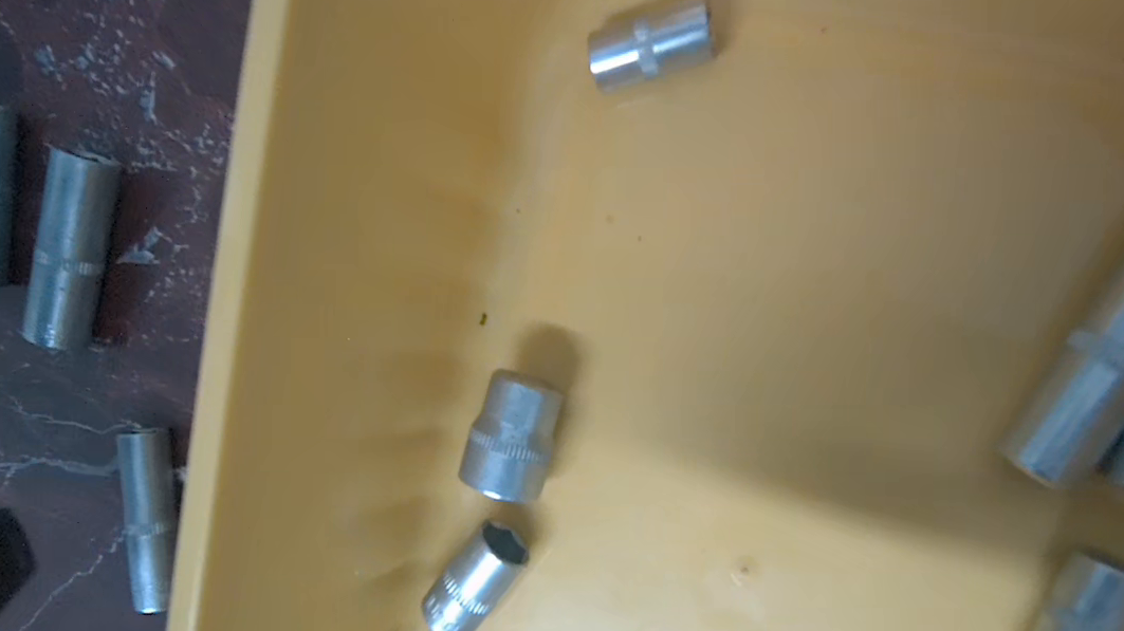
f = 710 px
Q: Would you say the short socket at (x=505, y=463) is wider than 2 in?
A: no
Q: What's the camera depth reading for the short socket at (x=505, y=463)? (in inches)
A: roughly 6 in
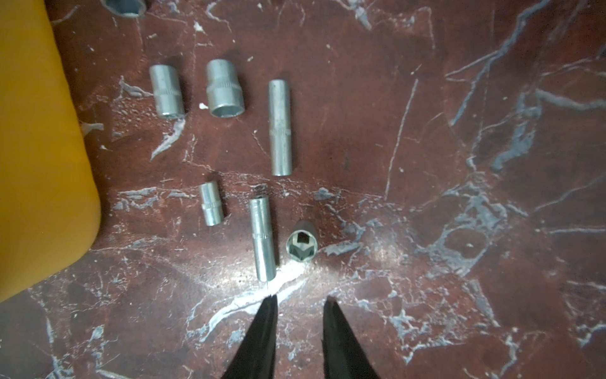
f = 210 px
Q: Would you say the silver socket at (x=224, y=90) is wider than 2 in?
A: no
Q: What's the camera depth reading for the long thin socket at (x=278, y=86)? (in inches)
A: roughly 4 in
